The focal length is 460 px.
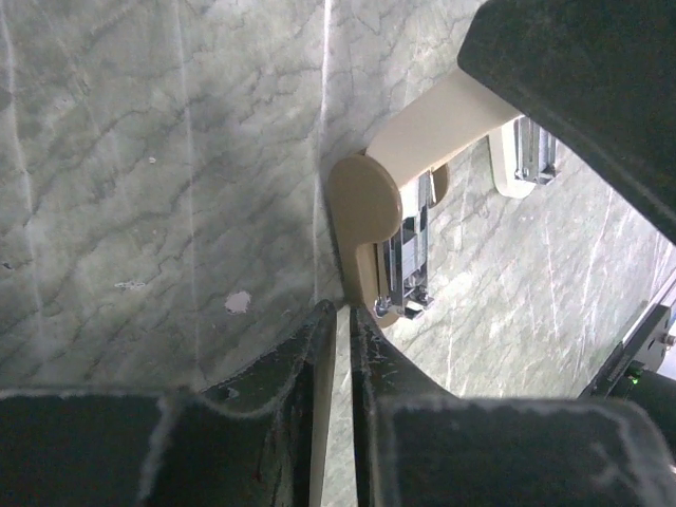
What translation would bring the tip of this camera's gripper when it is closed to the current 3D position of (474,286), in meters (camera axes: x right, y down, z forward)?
(0.062, -0.003, 0.058)

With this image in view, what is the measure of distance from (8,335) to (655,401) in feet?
1.31

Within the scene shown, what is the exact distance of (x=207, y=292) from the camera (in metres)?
0.13

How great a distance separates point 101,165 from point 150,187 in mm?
11

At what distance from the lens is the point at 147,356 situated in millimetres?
121

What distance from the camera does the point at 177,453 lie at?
0.03 metres

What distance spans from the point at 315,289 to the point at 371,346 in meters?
0.05

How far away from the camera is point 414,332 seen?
7.39 inches

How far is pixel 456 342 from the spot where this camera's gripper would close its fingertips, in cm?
8.4

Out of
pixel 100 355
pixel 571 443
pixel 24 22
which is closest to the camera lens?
pixel 571 443

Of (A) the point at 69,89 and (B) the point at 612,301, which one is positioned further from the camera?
(B) the point at 612,301

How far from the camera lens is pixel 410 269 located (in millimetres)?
146

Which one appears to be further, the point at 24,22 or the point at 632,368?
the point at 632,368

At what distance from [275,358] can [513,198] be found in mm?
147

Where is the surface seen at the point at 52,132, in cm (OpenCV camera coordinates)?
(-5.9, -2.5, 9.7)

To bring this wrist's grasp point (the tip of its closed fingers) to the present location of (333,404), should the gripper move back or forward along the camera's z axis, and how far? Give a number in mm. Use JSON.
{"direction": "forward", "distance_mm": 18}

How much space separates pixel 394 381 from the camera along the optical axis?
0.08 metres

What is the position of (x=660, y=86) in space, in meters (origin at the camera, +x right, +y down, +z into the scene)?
(0.048, -0.025, 0.065)

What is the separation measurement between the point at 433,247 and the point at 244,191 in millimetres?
87

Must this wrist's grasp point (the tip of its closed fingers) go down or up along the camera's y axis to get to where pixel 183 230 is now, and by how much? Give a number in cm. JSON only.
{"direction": "up", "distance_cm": 2.4}

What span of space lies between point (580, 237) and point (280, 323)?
0.683 feet

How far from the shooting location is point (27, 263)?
10.0 cm

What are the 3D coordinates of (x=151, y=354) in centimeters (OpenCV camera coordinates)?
(-4.8, 2.6, 12.1)

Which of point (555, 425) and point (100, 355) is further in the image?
point (100, 355)

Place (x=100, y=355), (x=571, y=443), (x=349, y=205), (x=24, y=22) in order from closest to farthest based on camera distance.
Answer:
(x=571, y=443)
(x=24, y=22)
(x=100, y=355)
(x=349, y=205)

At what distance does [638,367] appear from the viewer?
0.36 metres

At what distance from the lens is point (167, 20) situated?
4.14 inches
